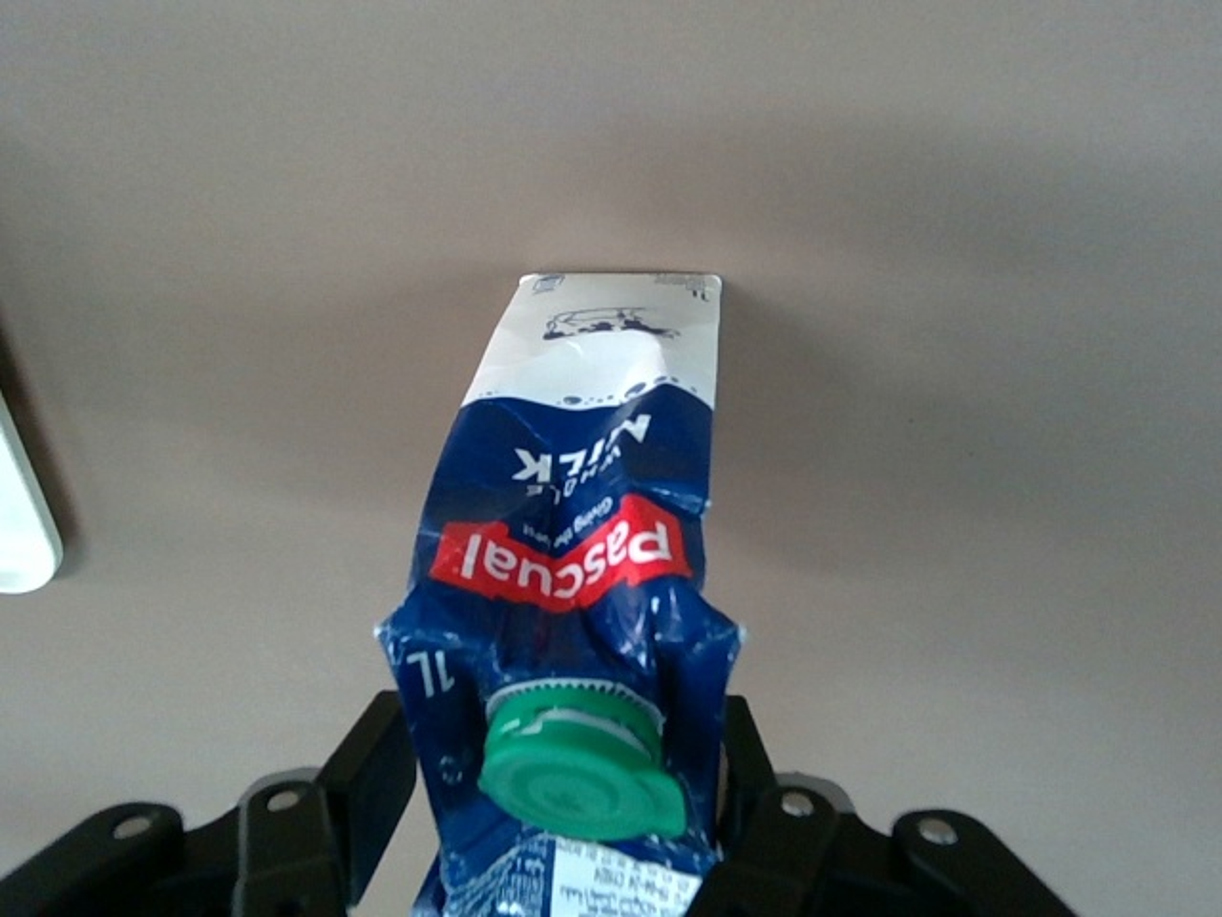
To pick up the green cap located at (x=575, y=746), how wide is it across, in inches?
=> 1 inch, roughly.
